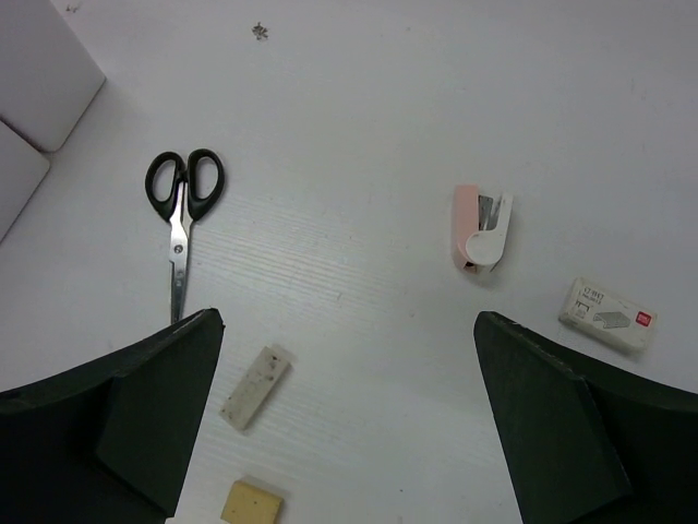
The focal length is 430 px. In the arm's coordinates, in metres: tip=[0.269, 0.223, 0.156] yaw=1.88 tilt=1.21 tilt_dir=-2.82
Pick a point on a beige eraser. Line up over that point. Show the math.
Beige eraser: pixel (251, 504)
Going straight down, the gripper lands at: (358, 368)
Offset right in the picture ≈ -0.067 m
Offset up in the picture ≈ -0.082 m
Picture right, in the arm's axes = (cos(yaw), sin(yaw)) = (cos(1.88), sin(1.88)) = (-0.304, 0.953)
Picture up, in the arm's axes = (-sin(yaw), cos(yaw)) = (-0.953, -0.304)
Move = offset right · picture right + offset up · picture up = -0.067 · (-0.304, 0.953) + (-0.082) · (-0.953, -0.304) = (0.099, -0.039) m
Goal = tip + move = (0.269, 0.223) + (0.099, -0.039) = (0.368, 0.184) m
Distance to move = √(0.099² + (-0.039)²) = 0.106 m
Lined up before moving (within 0.02 m)? 0.106 ≥ 0.02, so no
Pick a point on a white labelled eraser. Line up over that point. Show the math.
White labelled eraser: pixel (597, 311)
Going straight down, the gripper lands at: (358, 368)
Offset right in the picture ≈ 0.161 m
Offset up in the picture ≈ 0.035 m
Picture right, in the arm's axes = (cos(yaw), sin(yaw)) = (cos(1.88), sin(1.88)) = (-0.304, 0.953)
Picture up, in the arm's axes = (-sin(yaw), cos(yaw)) = (-0.953, -0.304)
Move = offset right · picture right + offset up · picture up = 0.161 · (-0.304, 0.953) + 0.035 · (-0.953, -0.304) = (-0.082, 0.143) m
Goal = tip + move = (0.269, 0.223) + (-0.082, 0.143) = (0.187, 0.366) m
Distance to move = √((-0.082)² + 0.143²) = 0.165 m
Lined up before moving (within 0.02 m)? 0.165 ≥ 0.02, so no
